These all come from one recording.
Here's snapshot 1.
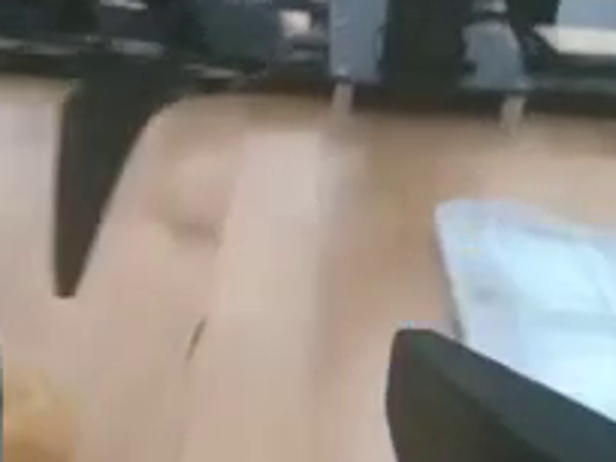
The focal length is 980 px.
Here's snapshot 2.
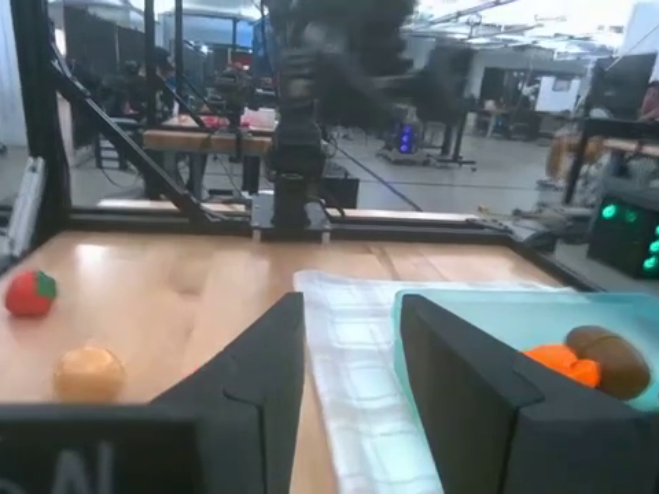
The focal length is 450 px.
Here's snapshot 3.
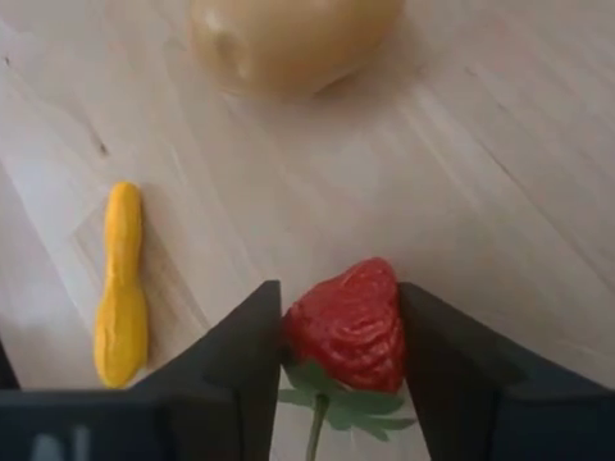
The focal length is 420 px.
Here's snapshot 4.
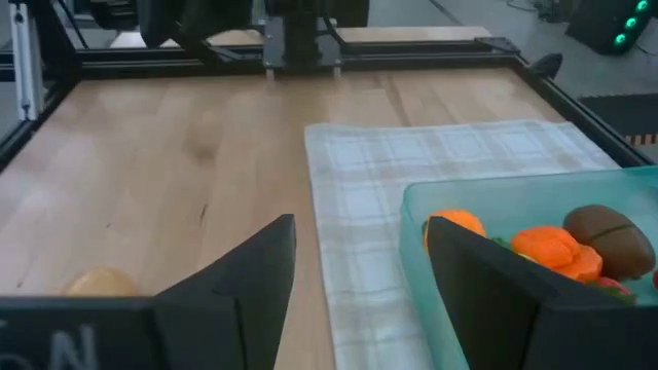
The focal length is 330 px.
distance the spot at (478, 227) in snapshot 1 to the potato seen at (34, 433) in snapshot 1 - 27 cm
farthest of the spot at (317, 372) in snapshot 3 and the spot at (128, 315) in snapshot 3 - The spot at (128, 315) in snapshot 3
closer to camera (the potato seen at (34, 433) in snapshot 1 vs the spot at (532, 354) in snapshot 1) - The potato seen at (34, 433) in snapshot 1
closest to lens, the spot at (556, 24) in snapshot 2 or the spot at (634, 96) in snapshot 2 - The spot at (634, 96) in snapshot 2
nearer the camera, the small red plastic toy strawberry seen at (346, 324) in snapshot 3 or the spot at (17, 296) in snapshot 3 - The small red plastic toy strawberry seen at (346, 324) in snapshot 3
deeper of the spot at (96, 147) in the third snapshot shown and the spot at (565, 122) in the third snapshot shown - The spot at (96, 147) in the third snapshot shown
